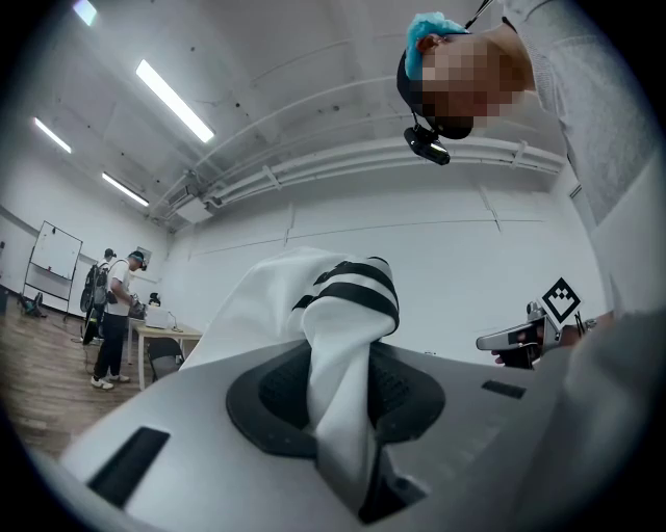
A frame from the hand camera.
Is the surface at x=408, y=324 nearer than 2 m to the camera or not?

Yep

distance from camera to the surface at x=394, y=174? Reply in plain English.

1.81 m or so.

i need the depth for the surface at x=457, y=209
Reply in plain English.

Depth: 1.40 m.

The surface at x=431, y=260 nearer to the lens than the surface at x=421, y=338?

Nope

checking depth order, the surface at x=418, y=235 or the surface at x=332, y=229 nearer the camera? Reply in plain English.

The surface at x=418, y=235, I think.

